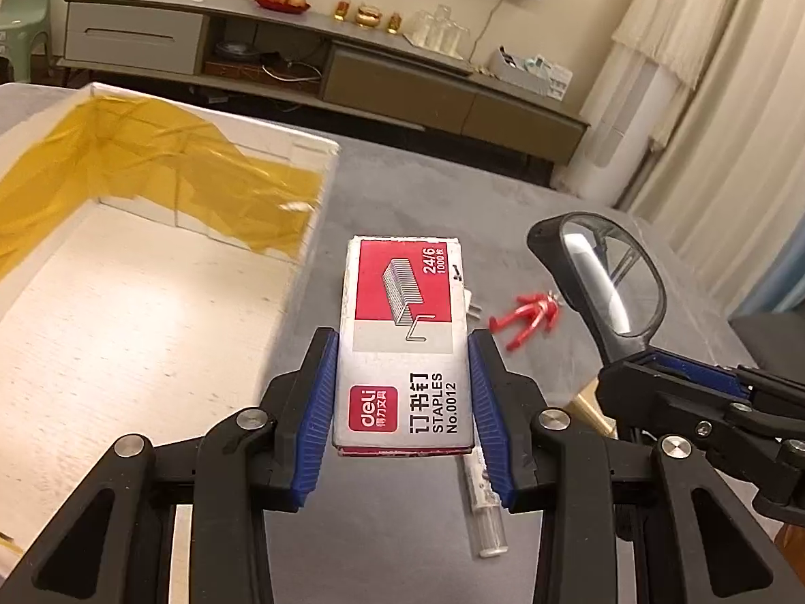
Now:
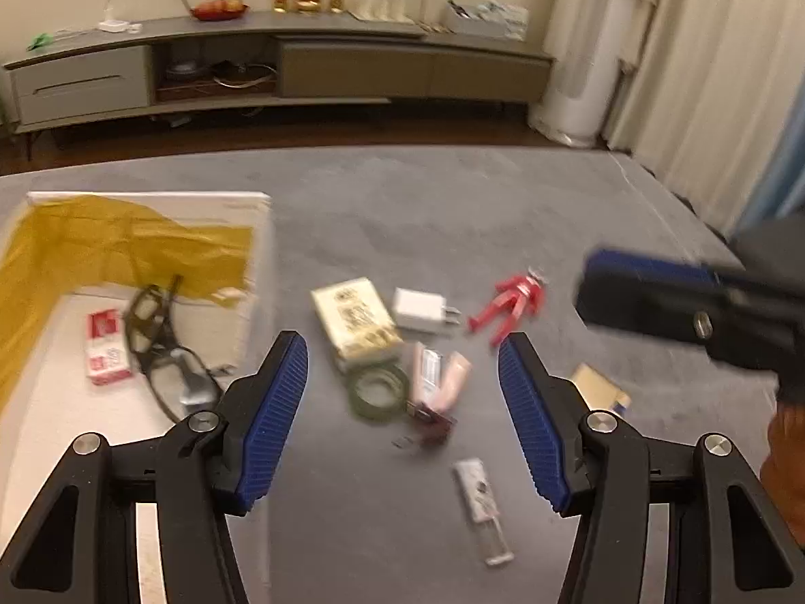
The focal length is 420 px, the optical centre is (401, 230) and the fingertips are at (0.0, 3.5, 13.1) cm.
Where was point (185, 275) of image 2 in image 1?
[224, 208]
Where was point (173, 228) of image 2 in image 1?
[232, 154]
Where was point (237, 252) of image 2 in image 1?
[289, 195]
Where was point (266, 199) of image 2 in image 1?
[335, 149]
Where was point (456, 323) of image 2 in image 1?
[478, 318]
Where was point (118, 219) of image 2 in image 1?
[179, 131]
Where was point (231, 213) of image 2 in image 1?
[297, 152]
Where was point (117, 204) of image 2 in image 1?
[183, 116]
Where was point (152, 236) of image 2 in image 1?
[208, 157]
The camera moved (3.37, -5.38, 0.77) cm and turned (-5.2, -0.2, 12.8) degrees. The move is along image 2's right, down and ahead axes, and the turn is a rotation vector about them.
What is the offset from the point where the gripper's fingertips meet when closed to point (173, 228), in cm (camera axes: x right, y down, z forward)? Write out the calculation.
Match in image 1: (232, 154)
Lens distortion: significant, but it mostly cancels in the depth
With the camera's turn undone = (232, 154) rotated by (5.2, 0.2, -12.8) degrees = (214, 155)
Parallax in y = 155 - 228 = -73 px
Pixels from centre = 155 - 230 = -75 px
Depth = (focal length * move down - pixels from centre * move ahead) / parallax = (420 * (-5.38) - (-75) * 0.77) / (-73) = (-2259.6 - (-57.75)) / (-73) = -2201.85 / (-73) = 30.2 cm
Right of the camera: about -18.4 cm
Down from the camera: about -0.2 cm
From the fingertips = (right, down, depth) - fingertips = (-18.4, -0.2, 30.2) - (0.0, 3.5, 13.1) = (-18.4, -3.7, 17.1) cm
Is that point where the fingertips would close? no
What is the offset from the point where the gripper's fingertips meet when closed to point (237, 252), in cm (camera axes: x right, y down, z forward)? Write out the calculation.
Match in image 1: (289, 195)
Lens distortion: small
With the camera's turn undone = (289, 195) rotated by (5.2, 0.2, -12.8) degrees = (280, 182)
Parallax in y = 182 - 252 = -70 px
Pixels from centre = 182 - 230 = -48 px
Depth = (focal length * move down - pixels from centre * move ahead) / parallax = (420 * (-5.38) - (-48) * 0.77) / (-70) = (-2259.6 - (-36.96)) / (-70) = -2222.64 / (-70) = 31.8 cm
Right of the camera: about -13.1 cm
Down from the camera: about 1.8 cm
From the fingertips = (right, down, depth) - fingertips = (-13.1, 1.8, 31.8) - (0.0, 3.5, 13.1) = (-13.1, -1.7, 18.7) cm
Is that point where the fingertips would close? no
